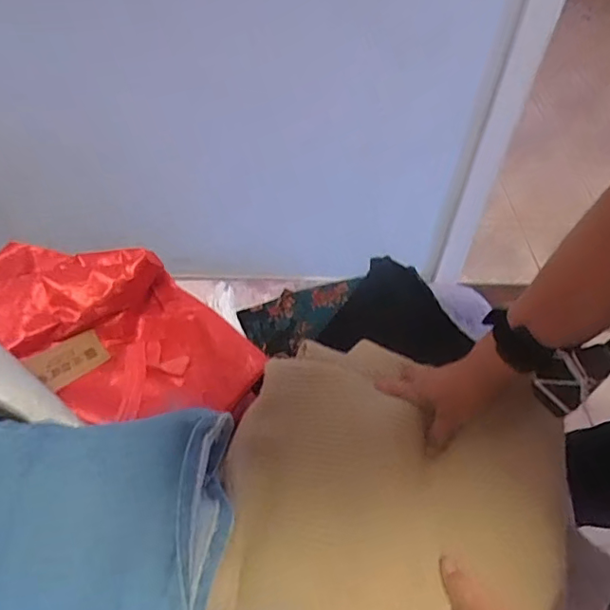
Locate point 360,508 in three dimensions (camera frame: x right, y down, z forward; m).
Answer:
(0.053, 0.191, 0.500)

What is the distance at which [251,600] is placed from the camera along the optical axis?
0.459 m

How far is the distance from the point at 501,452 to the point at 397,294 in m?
0.295

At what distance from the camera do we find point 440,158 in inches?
45.92

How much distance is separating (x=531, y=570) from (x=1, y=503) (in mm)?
427

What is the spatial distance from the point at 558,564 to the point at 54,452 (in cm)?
42.8

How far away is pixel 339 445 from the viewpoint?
0.544 meters

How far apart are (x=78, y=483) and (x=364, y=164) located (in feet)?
2.830

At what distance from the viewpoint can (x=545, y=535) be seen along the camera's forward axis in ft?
1.498

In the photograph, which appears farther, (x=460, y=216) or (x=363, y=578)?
(x=460, y=216)

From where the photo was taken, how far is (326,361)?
24.48 inches

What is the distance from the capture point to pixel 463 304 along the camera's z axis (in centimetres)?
82.0

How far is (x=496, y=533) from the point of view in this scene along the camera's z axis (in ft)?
1.534

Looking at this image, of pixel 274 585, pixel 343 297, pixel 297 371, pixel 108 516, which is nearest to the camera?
pixel 108 516

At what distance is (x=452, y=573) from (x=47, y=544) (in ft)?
1.056

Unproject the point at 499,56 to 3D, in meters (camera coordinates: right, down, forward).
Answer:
(0.281, -0.359, 0.763)

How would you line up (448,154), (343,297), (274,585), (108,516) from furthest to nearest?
(448,154) → (343,297) → (274,585) → (108,516)

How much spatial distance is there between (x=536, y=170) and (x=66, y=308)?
1.640 m

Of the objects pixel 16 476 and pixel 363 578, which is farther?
pixel 363 578

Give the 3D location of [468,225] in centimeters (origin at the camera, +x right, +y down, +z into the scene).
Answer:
(30.8, -15.0, 99.7)

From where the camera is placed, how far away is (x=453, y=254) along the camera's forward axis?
103.7 centimetres

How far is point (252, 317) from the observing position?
29.77 inches

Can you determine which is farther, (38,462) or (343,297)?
(343,297)
